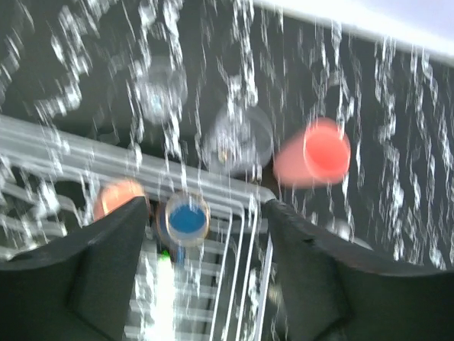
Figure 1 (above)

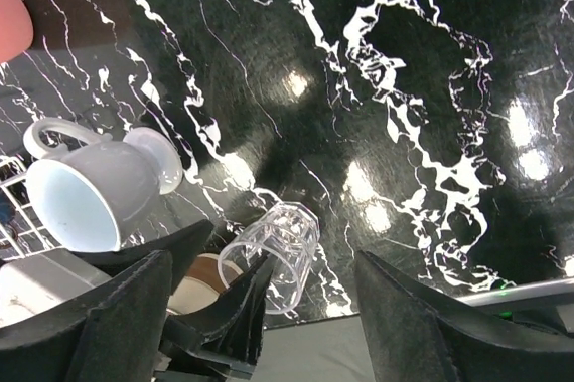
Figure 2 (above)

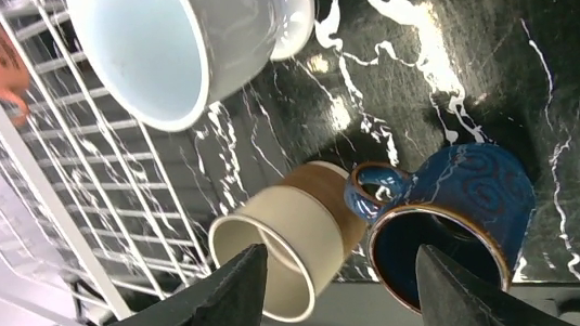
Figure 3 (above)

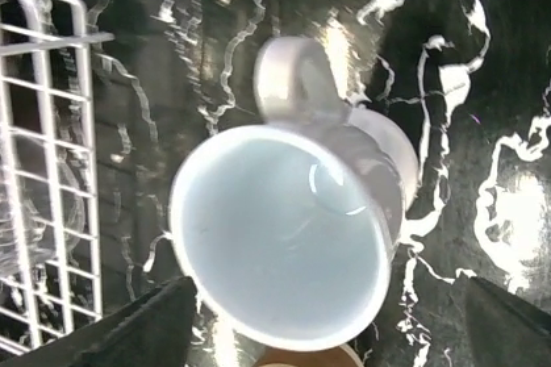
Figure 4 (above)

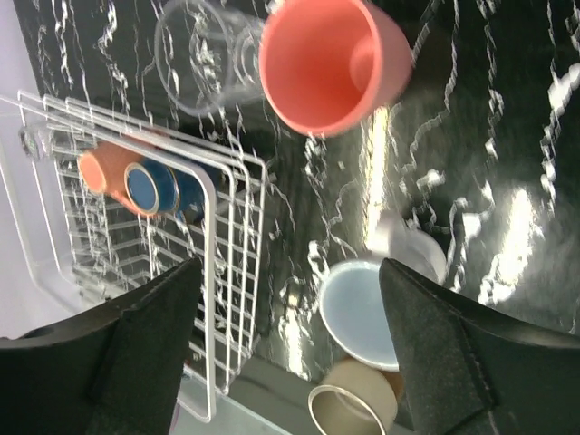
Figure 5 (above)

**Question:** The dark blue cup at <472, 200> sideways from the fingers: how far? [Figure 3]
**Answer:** 2 inches to the right

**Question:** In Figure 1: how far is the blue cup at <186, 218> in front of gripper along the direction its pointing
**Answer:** Approximately 4 inches

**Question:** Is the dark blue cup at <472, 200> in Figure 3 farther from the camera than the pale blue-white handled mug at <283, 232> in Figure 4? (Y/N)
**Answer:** N

